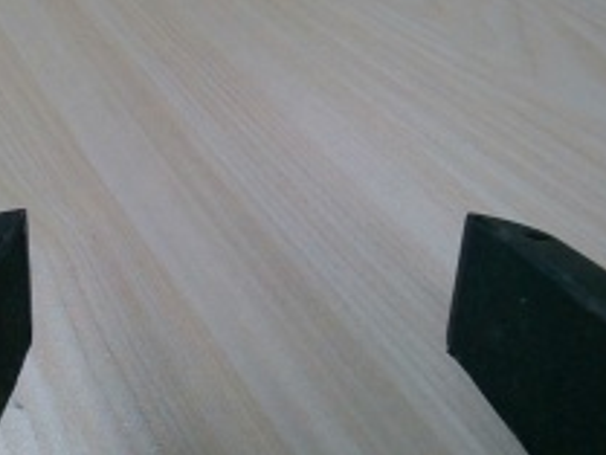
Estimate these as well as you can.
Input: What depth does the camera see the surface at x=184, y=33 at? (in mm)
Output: 218mm.
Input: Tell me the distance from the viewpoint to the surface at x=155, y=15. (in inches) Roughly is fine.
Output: 9in.
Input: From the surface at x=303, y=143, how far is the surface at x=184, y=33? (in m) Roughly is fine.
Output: 0.07m.
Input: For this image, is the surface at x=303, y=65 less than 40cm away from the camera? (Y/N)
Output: Y.
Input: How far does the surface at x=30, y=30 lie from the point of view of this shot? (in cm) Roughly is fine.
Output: 22cm.
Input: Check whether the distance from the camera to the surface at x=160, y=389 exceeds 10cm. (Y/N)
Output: Y.
